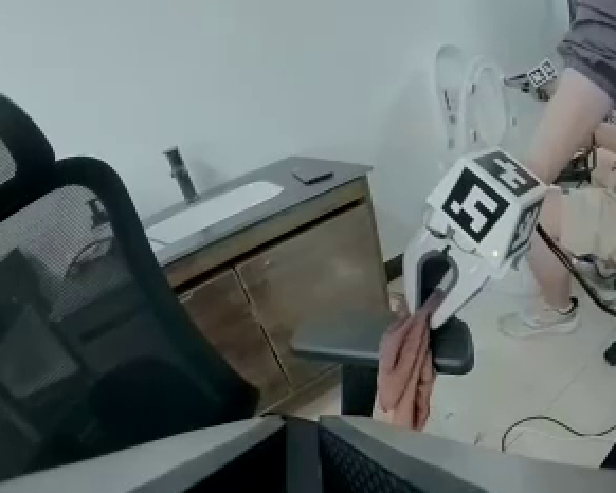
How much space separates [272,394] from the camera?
882 mm

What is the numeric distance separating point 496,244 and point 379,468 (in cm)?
23.0

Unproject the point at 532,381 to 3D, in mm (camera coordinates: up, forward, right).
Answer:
(-437, 875, 739)

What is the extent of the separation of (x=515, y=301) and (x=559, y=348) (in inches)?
11.08

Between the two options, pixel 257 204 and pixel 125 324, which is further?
pixel 257 204

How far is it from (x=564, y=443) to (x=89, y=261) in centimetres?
119.2

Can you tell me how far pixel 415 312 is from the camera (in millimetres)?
358

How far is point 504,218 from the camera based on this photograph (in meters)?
0.233

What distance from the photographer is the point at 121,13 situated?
0.795 meters

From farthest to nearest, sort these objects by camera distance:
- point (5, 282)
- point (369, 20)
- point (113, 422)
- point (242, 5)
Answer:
point (369, 20) → point (242, 5) → point (113, 422) → point (5, 282)

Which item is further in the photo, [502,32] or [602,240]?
[502,32]

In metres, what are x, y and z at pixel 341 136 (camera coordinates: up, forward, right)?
(0.426, 1.205, 0.130)

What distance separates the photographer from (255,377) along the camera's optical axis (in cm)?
83.2

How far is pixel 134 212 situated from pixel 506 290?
137.9 cm

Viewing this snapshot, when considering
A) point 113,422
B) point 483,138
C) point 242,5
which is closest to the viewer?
point 113,422

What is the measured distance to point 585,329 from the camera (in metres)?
0.956

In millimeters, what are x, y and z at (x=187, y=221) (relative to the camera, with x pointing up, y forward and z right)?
(70, 827, -322)

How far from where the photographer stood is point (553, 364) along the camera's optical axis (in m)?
0.895

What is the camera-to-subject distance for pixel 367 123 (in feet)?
4.037

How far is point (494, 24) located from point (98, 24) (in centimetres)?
173.3

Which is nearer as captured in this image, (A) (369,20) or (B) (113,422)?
(B) (113,422)

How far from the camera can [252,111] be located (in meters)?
1.056

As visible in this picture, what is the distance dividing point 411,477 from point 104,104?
1.153 meters
